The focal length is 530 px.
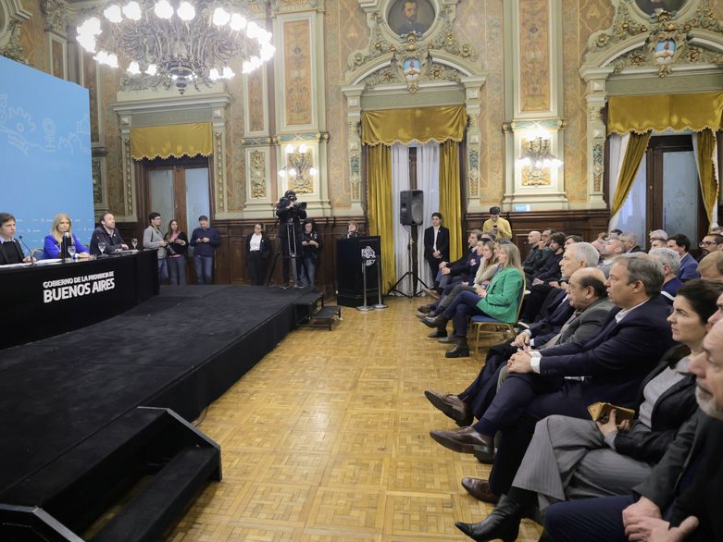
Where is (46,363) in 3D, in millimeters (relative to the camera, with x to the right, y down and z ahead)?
(-2103, 612, 3440)

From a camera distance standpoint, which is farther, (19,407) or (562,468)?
(19,407)

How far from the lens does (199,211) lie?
9.49 meters

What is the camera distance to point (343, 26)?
28.1 feet

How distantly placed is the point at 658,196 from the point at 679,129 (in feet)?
3.37

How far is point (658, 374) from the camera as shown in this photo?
1.99 metres

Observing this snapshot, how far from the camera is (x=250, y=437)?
3.14 metres

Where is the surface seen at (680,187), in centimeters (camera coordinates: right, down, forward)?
(496, -131, 840)

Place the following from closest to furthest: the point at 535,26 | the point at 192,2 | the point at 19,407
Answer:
the point at 19,407, the point at 192,2, the point at 535,26

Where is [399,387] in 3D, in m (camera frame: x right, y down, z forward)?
(0.29, 0.89, 4.08)

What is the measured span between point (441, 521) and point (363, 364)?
240 centimetres

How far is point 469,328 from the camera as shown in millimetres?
5977

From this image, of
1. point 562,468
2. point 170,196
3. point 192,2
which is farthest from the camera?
point 170,196

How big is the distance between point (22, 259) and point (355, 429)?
3.64 meters

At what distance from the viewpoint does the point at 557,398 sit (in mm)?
2413

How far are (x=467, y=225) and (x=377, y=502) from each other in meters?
6.59

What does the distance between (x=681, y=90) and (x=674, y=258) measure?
222 inches

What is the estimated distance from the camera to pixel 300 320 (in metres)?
6.24

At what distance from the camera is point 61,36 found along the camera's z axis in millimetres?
8929

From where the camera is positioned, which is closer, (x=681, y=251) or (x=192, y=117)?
(x=681, y=251)

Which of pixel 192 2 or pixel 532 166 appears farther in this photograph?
pixel 532 166

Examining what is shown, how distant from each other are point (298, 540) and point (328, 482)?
48cm

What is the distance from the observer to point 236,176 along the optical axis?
9.09 meters
